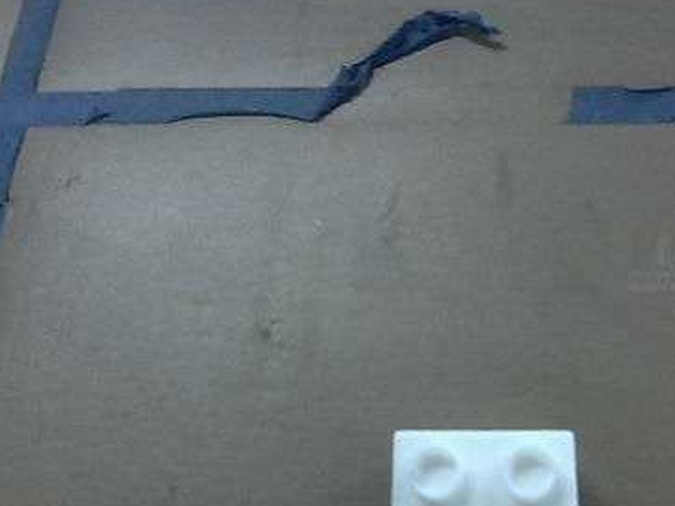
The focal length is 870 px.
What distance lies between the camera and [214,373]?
0.186m

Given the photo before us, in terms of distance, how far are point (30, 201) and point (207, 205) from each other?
0.043 m

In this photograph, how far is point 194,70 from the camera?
8.71 inches

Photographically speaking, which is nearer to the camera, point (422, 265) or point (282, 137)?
point (422, 265)

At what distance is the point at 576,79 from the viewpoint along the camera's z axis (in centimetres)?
20.2

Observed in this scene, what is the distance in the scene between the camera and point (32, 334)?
19.7 centimetres

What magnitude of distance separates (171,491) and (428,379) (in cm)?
5.6

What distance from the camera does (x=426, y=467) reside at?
0.150 meters

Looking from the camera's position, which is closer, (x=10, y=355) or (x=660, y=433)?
(x=660, y=433)

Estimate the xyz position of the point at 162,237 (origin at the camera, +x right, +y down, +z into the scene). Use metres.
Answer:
(-0.039, -0.004, 0.202)

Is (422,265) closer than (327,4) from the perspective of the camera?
Yes

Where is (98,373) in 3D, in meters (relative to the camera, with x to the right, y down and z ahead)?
(-0.051, 0.026, 0.191)

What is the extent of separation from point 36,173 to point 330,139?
0.232 feet

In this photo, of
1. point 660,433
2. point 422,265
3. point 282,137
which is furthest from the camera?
point 282,137

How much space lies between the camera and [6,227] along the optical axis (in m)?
0.210

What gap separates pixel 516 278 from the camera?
0.184 m

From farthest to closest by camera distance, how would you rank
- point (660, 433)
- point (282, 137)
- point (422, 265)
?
point (282, 137) > point (422, 265) > point (660, 433)

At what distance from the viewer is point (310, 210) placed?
0.199 metres

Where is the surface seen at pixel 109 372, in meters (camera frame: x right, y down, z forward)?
(-0.048, 0.025, 0.190)

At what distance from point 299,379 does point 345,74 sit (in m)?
0.074

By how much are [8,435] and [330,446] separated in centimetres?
6.8

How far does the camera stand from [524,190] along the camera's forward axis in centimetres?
19.2

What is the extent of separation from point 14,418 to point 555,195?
0.411ft
